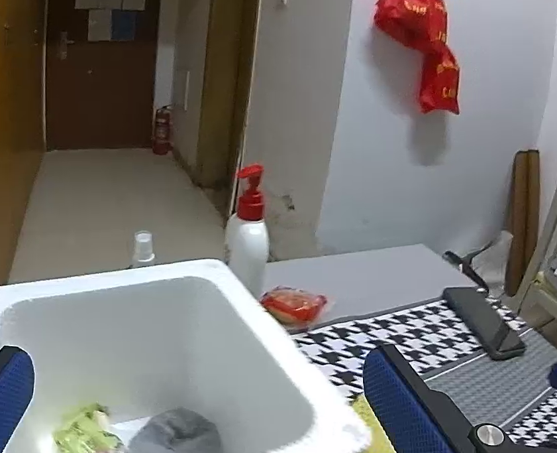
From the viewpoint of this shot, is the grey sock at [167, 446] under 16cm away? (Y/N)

N

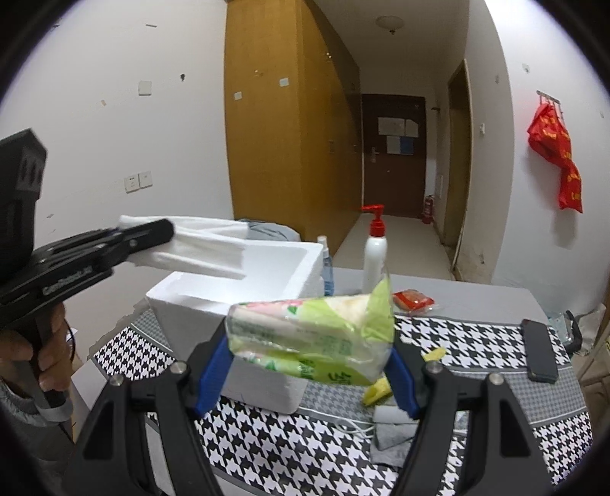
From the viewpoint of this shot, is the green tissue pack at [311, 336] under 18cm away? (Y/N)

Y

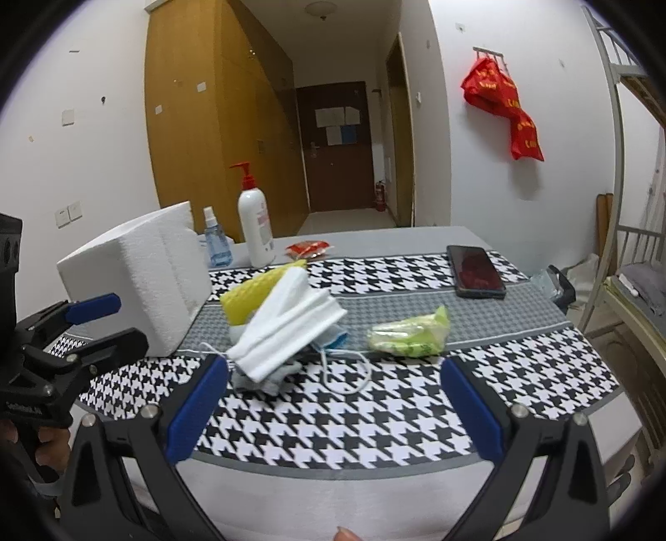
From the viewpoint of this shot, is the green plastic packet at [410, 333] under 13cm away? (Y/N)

N

